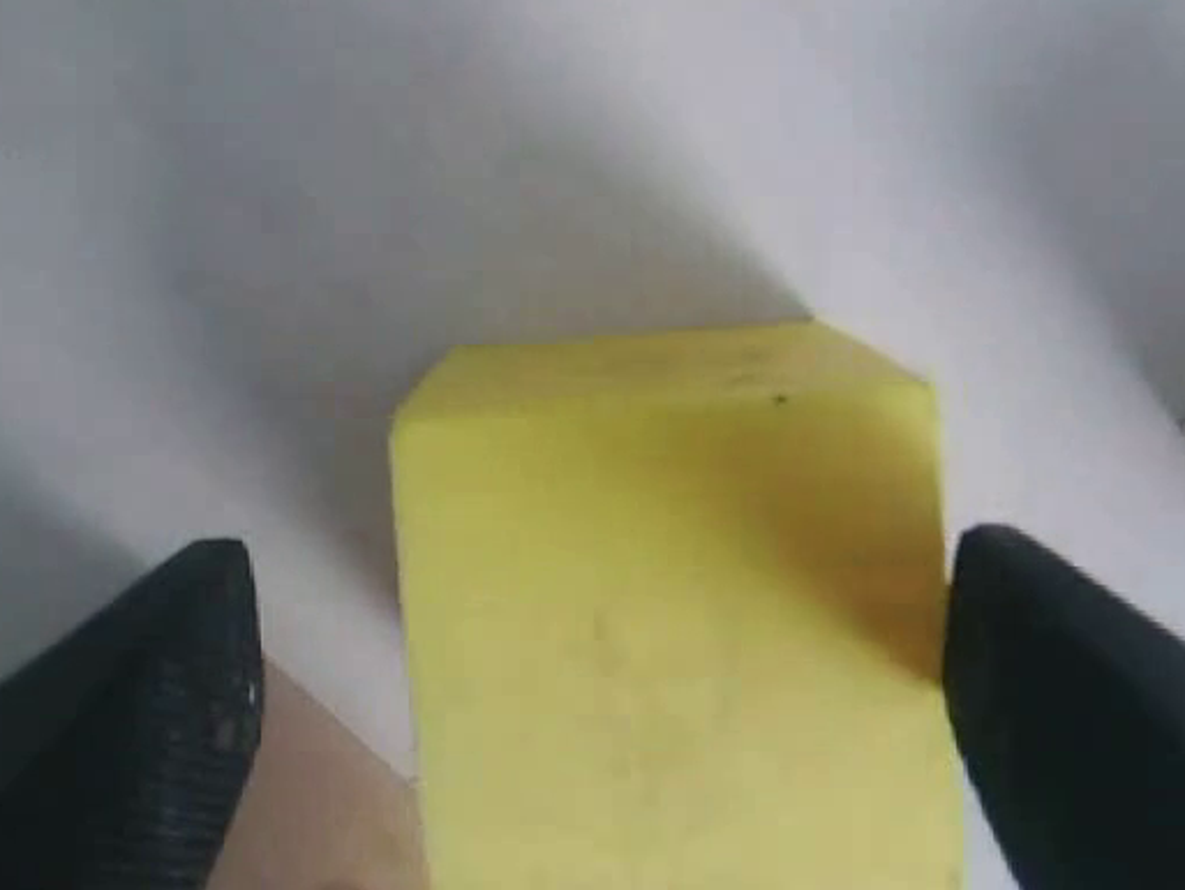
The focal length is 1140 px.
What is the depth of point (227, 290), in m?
0.178
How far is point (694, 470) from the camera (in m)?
0.120
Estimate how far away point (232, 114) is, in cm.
17.6
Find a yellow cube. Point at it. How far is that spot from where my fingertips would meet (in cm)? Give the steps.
Where the fingertips would meet: pixel (604, 620), depth ≈ 12.0 cm
Yellow cube: pixel (673, 535), depth ≈ 12.0 cm
Ahead = object depth - fingertip depth = 12.0 - 12.0 = 0.0 cm
Right of the fingertips ≈ 0.7 cm
Down from the fingertips ≈ -0.9 cm
Distance = √(ahead² + right² + down²) = √(0.0² + 0.7² + (-0.9)²) = 1.1 cm
